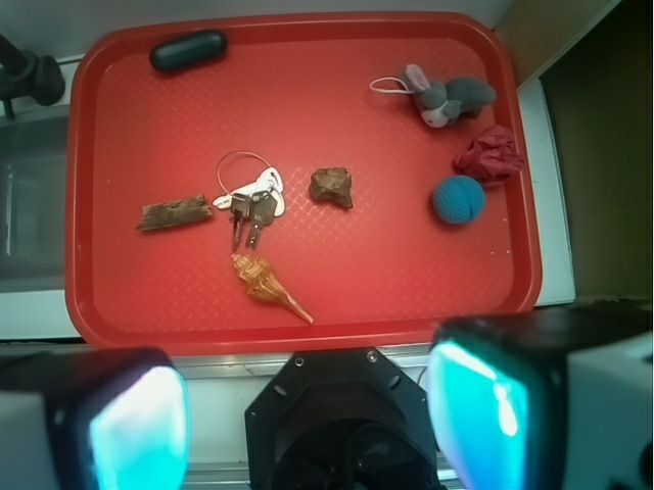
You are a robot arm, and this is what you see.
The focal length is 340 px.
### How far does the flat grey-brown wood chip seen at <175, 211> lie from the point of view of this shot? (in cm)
about 28.7 centimeters

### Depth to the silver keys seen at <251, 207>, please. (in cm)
about 29.2 centimeters

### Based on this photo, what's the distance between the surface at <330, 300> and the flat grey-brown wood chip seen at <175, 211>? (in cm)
about 15.4 centimeters

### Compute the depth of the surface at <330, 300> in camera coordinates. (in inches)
about 11.4 inches

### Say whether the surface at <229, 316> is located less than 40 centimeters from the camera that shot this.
yes

